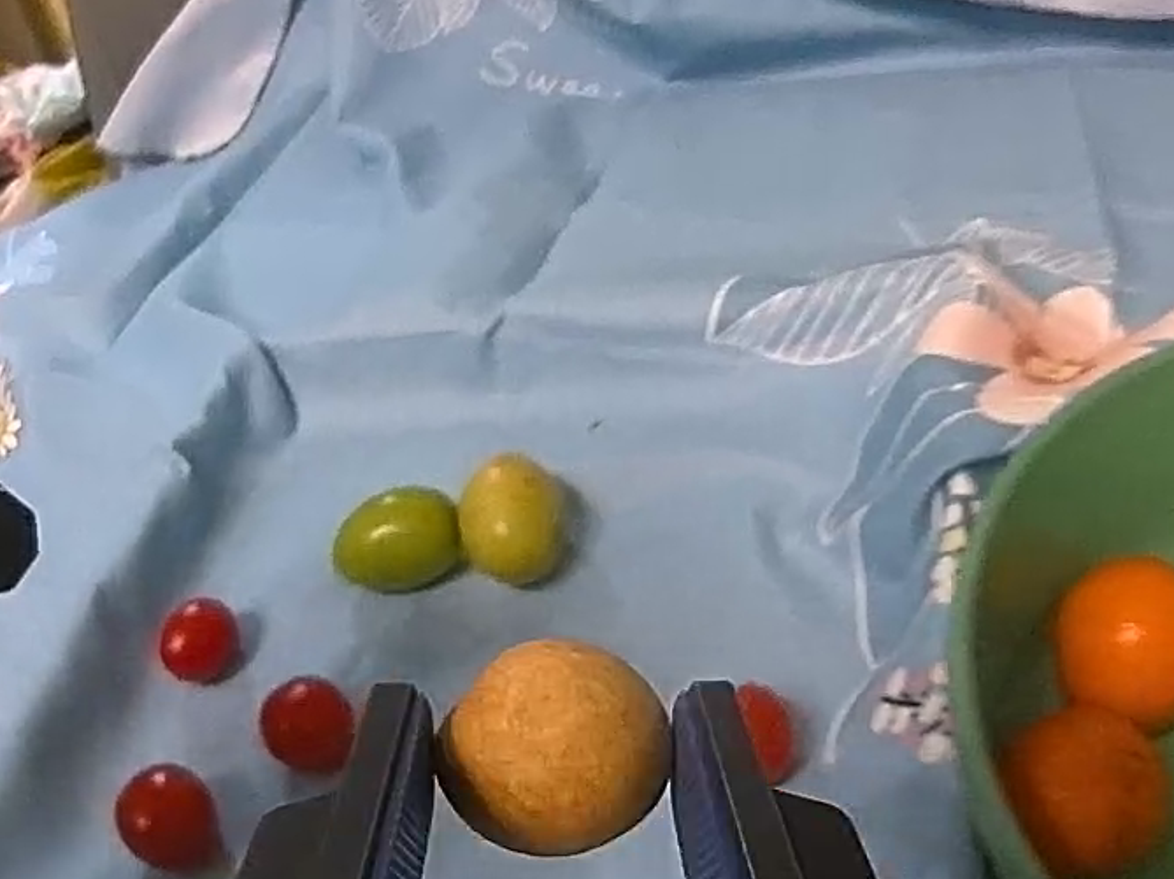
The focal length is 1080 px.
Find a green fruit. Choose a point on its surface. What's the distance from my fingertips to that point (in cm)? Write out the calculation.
Where the fingertips would meet: at (562, 732), depth ≈ 12.9 cm
Green fruit: at (397, 543), depth ≈ 34.0 cm
Forward = object depth - fingertip depth = 34.0 - 12.9 = 21.1 cm
Right of the fingertips ≈ -5.1 cm
Down from the fingertips ≈ -0.2 cm
Distance = √(forward² + right² + down²) = √(21.1² + (-5.1)² + (-0.2)²) = 21.7 cm
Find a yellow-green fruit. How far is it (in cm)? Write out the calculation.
Location: (553, 748)
Edges: (495, 840), (622, 661)
Size in pixels = √((622 - 495)² + (840 - 661)²) = 219 px
Real size ≈ 2.4 cm
Depth = focal length · real size / size in pixels = 1080 · 2.4 / 219 = 11.8 cm
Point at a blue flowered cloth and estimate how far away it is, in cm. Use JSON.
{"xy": [729, 225], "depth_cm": 46.1}
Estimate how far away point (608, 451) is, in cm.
38.3
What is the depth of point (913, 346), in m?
0.344
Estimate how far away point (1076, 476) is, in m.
0.238
